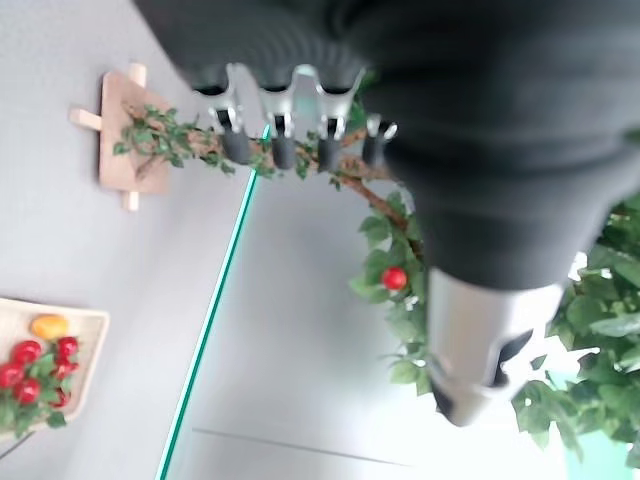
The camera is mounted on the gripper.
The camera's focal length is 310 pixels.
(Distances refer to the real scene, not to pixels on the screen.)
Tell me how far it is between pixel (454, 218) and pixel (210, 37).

Approximately 7.9 centimeters.

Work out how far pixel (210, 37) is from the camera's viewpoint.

Approximately 8.2 centimeters.

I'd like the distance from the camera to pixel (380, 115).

Approximately 7.9 centimeters.

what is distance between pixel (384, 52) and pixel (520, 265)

Approximately 6.0 centimeters.

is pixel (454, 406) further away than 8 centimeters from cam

Yep.

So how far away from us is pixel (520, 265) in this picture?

Approximately 8.0 centimeters.

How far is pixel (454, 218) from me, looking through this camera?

Approximately 7.8 centimeters.

